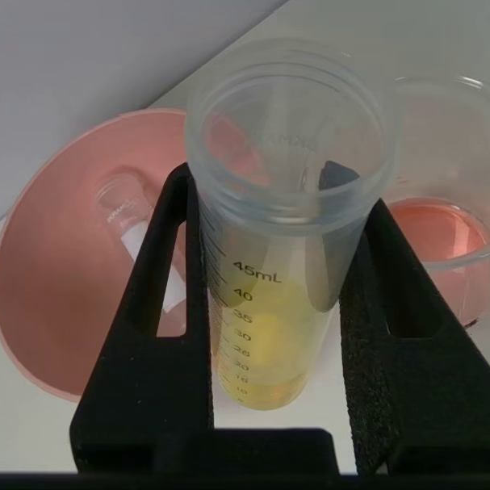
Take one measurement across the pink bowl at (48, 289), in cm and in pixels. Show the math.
Real size ≈ 13.9 cm
Edge pixels: (18, 367), (128, 113)
Size in pixels = √((128 - 18)² + (367 - 113)²) = 277 px
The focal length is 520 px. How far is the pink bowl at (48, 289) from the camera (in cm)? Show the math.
Distance = focal length × real size / size in pixels = 520 × 13.9 / 277 = 26.1 cm
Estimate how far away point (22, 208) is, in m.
0.284
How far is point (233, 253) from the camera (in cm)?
9.8
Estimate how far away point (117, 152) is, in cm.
30.1
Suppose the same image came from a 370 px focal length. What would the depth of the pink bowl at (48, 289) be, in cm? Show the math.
Distance = focal length × real size / size in pixels = 370 × 13.9 / 277 = 18.6 cm
